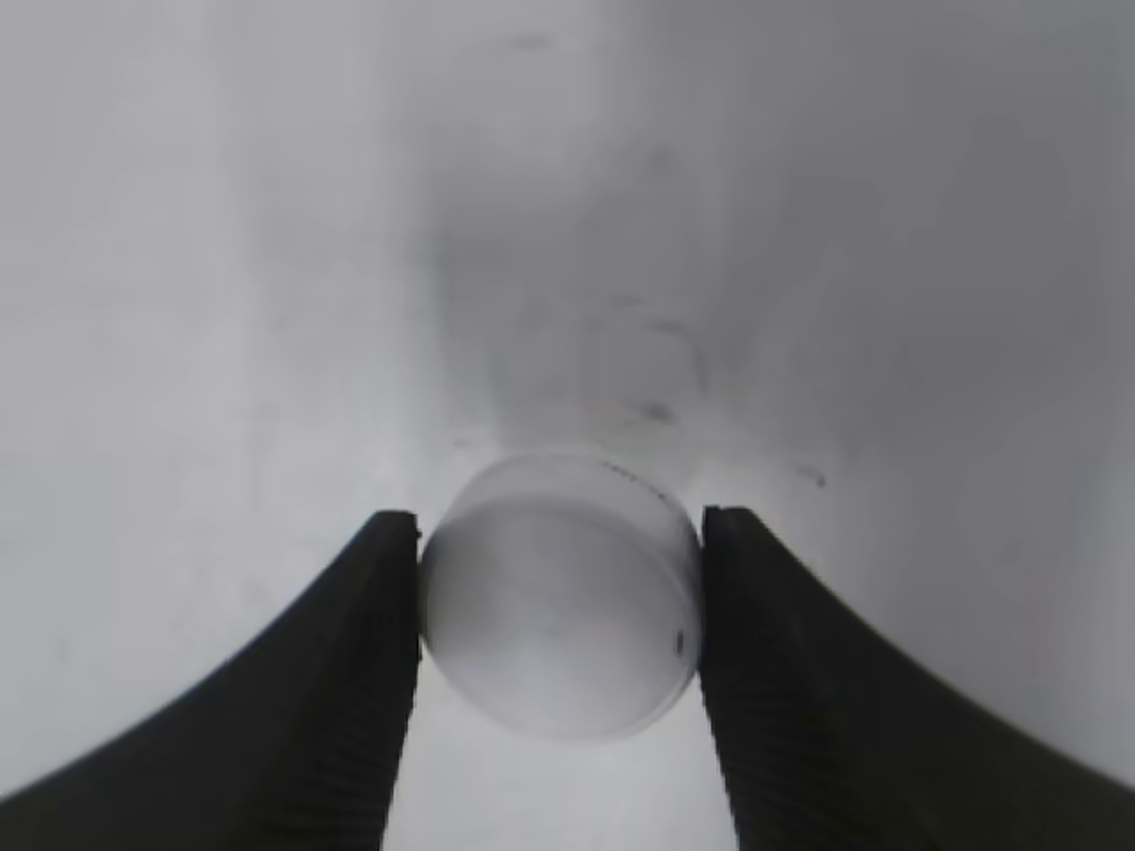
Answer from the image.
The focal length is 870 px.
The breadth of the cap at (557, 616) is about 4 cm.
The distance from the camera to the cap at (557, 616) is 11 cm.
